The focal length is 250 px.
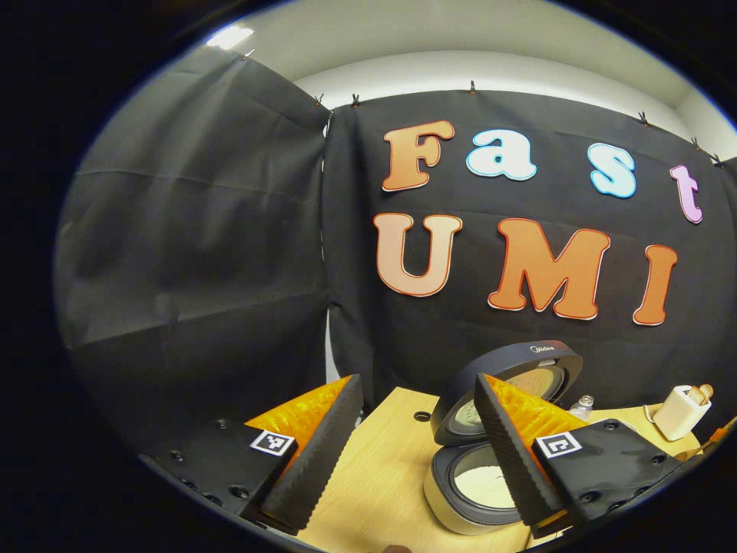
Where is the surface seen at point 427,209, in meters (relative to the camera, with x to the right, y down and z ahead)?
(0.198, -0.264, 0.796)

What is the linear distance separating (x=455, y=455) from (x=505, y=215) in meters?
0.738

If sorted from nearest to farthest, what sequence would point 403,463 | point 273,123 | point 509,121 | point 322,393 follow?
point 322,393, point 403,463, point 509,121, point 273,123

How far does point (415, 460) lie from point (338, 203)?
1.059 m

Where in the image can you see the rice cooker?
[456, 499]

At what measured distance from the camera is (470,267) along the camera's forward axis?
28.48 inches

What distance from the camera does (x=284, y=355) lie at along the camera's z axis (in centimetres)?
81.7

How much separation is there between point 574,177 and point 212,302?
46.36 inches

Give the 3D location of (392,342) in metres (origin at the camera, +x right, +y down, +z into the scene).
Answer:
(0.091, 0.299, 0.948)

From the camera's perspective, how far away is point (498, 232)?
66.5cm

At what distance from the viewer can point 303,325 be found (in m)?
0.920

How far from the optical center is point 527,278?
61.7 centimetres

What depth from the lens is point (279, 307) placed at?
32.14 inches

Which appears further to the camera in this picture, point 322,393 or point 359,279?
point 359,279

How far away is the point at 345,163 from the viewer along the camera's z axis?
98.5 centimetres

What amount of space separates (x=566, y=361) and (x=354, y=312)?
0.877m

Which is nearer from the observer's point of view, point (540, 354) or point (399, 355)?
point (540, 354)

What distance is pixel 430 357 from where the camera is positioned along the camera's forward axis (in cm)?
85.0
